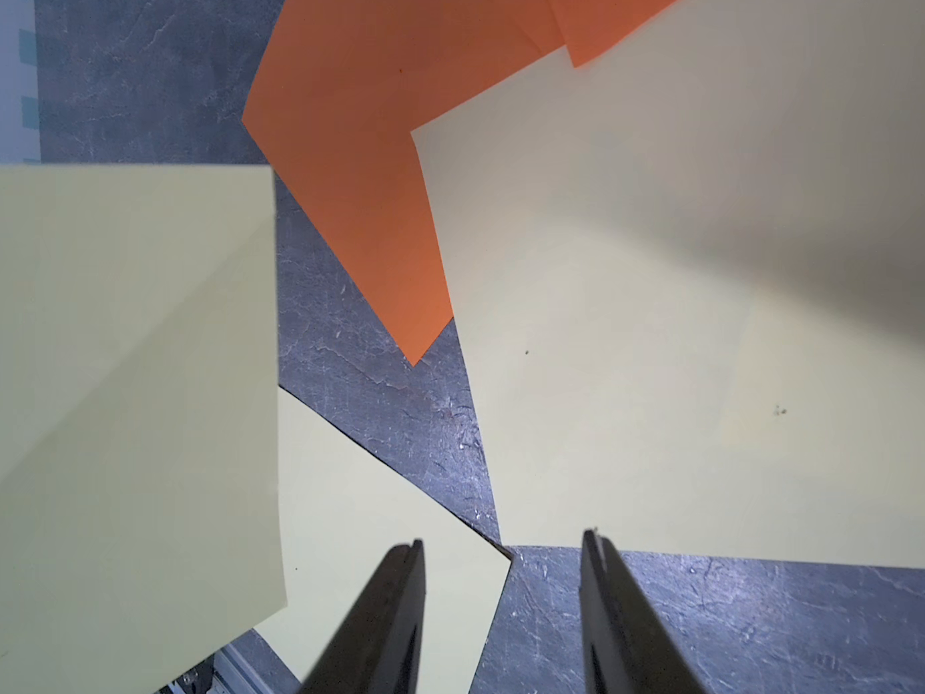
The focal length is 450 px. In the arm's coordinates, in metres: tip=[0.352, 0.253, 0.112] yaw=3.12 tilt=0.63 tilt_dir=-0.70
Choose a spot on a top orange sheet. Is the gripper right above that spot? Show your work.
Top orange sheet: pixel (408, 24)
Spot straight below the gripper: (619, 444)
Error right in the image ≈ -0.102 m
Error up in the image ≈ 0.175 m
Image right, in the arm's axes = (cos(yaw), sin(yaw)) = (cos(3.12), sin(3.12)) = (-1.000, 0.022)
Image up, in the arm's axes = (-sin(yaw), cos(yaw)) = (-0.022, -1.000)
Move = error right × image right + error up × image up = -0.102 × (-1.000, 0.022) + 0.175 × (-0.022, -1.000) = (0.098, -0.177) m
Target = tip + move = (0.352, 0.253) + (0.098, -0.177) = (0.450, 0.076) m
Distance to move = √(0.098² + (-0.177)²) = 0.202 m
Lined up (within 0.02 m)? 0.202 ≥ 0.02, so no
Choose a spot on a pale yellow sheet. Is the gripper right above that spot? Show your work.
Pale yellow sheet: pixel (355, 510)
Spot straight below the gripper: (619, 444)
Error right in the image ≈ -0.156 m
Error up in the image ≈ -0.065 m
Image right, in the arm's axes = (cos(yaw), sin(yaw)) = (cos(3.12), sin(3.12)) = (-1.000, 0.022)
Image up, in the arm's axes = (-sin(yaw), cos(yaw)) = (-0.022, -1.000)
Move = error right × image right + error up × image up = -0.156 × (-1.000, 0.022) + (-0.065) × (-0.022, -1.000) = (0.157, 0.062) m
Target = tip + move = (0.352, 0.253) + (0.157, 0.062) = (0.509, 0.315) m
Distance to move = √(0.157² + 0.062²) = 0.169 m
Lined up (within 0.02 m)? 0.169 ≥ 0.02, so no
